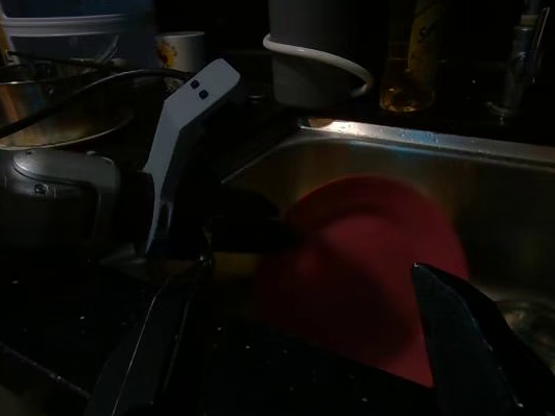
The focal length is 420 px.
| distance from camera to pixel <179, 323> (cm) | 7.9 |
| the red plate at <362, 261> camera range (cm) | 35.1 |
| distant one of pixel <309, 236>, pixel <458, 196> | pixel <458, 196> |
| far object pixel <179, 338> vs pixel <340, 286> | pixel <340, 286> |
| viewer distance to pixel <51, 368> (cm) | 18.0 |
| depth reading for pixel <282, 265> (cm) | 34.5 |
